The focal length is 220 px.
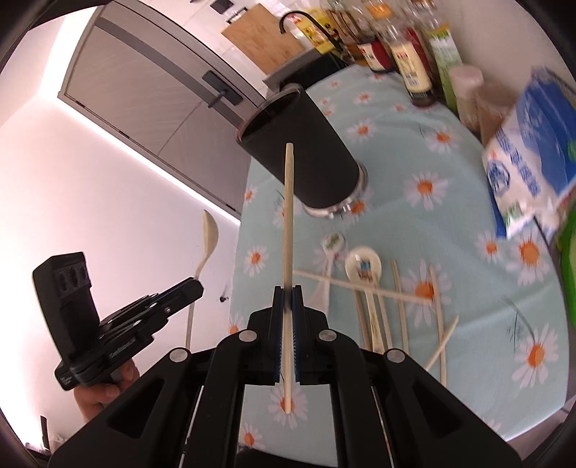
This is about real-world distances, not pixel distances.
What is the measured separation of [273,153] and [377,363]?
22.8cm

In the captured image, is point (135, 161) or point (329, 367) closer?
point (329, 367)

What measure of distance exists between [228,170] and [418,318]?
1580 mm

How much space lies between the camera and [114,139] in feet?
3.738

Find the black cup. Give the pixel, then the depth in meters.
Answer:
(306, 155), 0.242 meters

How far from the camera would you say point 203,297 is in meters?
1.542

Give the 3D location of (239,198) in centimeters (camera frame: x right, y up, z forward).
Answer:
(-38.4, 33.7, 178.6)

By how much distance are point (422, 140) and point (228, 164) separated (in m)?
1.437

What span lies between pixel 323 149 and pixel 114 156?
5.388ft

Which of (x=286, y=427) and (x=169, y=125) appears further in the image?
(x=169, y=125)

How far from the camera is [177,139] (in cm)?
127.1

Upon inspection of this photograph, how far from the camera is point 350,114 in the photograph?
1.330ft

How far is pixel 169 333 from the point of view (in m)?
1.235

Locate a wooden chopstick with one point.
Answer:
[289, 202]

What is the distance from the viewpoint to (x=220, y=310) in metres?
1.625

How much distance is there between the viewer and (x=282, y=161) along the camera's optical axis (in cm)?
24.7

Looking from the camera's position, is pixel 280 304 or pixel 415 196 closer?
pixel 280 304

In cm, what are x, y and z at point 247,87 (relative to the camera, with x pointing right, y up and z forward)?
(-21.6, 84.6, 101.5)

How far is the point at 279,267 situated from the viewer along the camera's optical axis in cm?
34.2

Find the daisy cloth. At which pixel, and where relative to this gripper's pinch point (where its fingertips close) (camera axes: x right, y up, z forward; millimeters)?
(450,230), offset (182, 45, 67)
